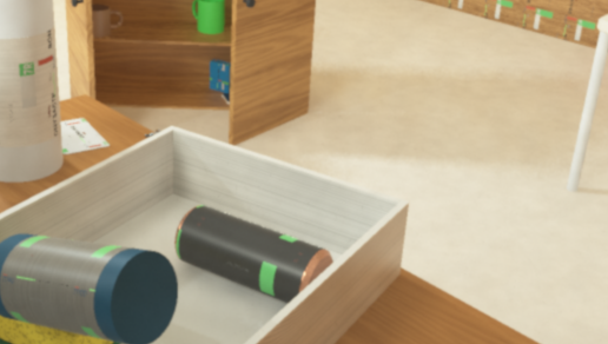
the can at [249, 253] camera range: 74.5 centimetres
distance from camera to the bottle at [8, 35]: 85.6 centimetres
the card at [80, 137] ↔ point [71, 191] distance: 26.3 centimetres
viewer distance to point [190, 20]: 274.7 centimetres
